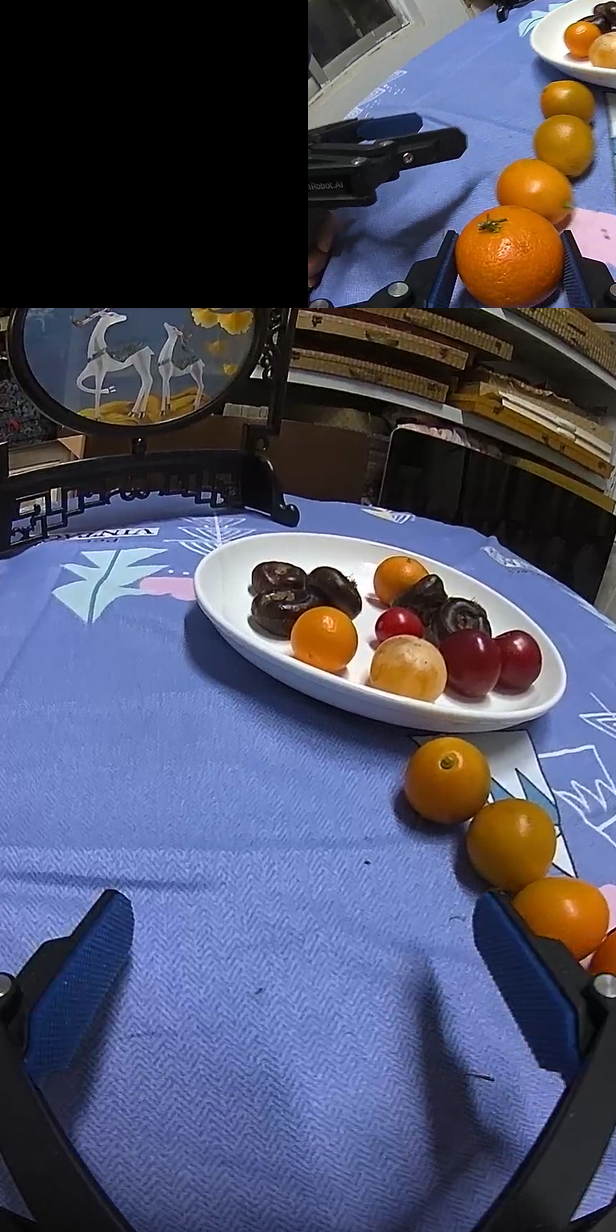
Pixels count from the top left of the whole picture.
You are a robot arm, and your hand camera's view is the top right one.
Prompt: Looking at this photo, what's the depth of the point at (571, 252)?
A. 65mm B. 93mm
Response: B

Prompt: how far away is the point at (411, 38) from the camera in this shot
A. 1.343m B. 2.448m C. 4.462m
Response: A

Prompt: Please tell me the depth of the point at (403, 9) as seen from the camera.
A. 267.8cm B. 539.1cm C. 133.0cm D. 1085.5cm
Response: C

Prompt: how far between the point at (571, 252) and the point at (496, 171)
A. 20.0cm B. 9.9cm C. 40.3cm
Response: B

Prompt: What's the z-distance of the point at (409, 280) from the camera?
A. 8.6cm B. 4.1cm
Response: A

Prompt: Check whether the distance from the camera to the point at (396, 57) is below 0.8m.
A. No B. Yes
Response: A

